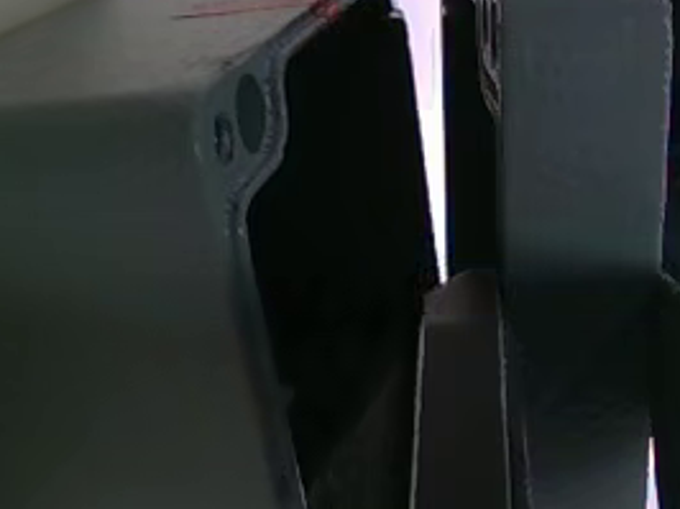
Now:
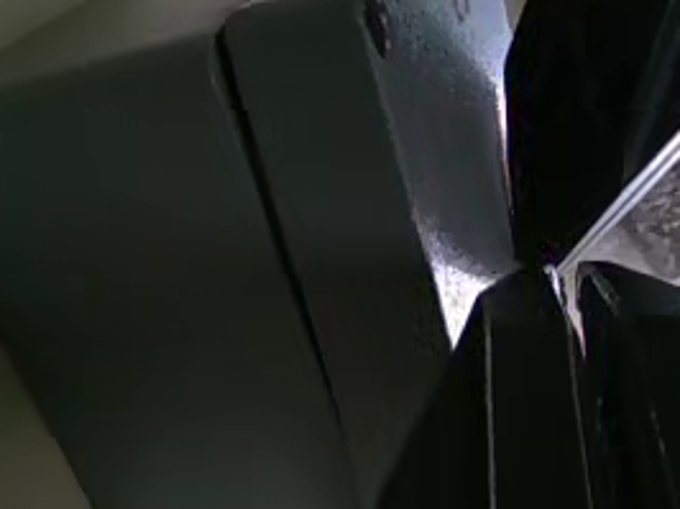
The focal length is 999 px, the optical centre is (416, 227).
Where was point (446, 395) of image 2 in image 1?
on the gripper
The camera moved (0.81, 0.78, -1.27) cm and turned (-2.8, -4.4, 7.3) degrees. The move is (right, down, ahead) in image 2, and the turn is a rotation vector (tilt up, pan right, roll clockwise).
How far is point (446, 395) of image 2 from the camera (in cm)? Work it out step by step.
In image 1: it moves with the camera, so can't triangulate
Depth ~ 7.7 cm
